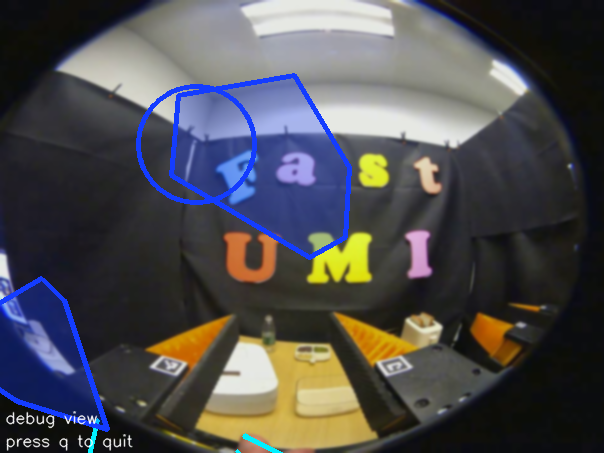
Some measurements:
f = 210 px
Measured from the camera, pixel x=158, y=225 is 83.0 cm away.
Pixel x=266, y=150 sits 110.8 cm from the camera.
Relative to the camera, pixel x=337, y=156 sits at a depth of 107.6 cm.
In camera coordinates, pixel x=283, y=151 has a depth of 110.7 cm.
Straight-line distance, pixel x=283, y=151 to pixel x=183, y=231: 78.6 cm.
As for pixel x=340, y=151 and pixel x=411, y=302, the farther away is pixel x=340, y=151.
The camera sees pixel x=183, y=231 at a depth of 99.9 cm.
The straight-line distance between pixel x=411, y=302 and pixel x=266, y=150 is 127.4 cm.
